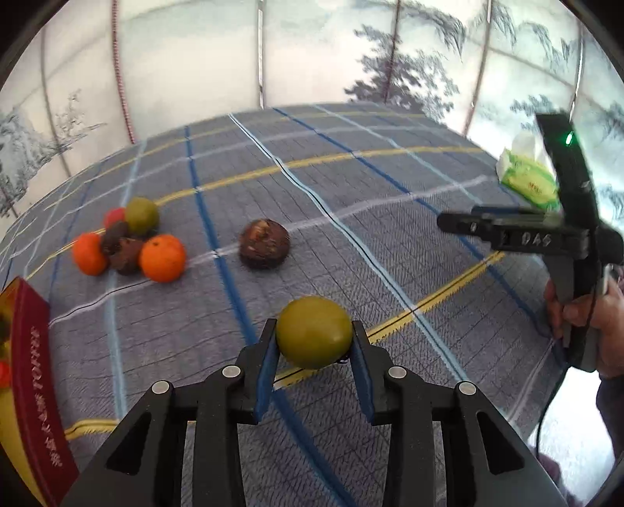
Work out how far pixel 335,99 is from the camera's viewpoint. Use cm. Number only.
77.6
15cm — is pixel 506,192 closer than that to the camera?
nope
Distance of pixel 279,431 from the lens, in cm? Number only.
10.4
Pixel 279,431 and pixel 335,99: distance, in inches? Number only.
39.3
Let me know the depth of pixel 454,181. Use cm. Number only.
29.0
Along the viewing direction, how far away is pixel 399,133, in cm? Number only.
40.7
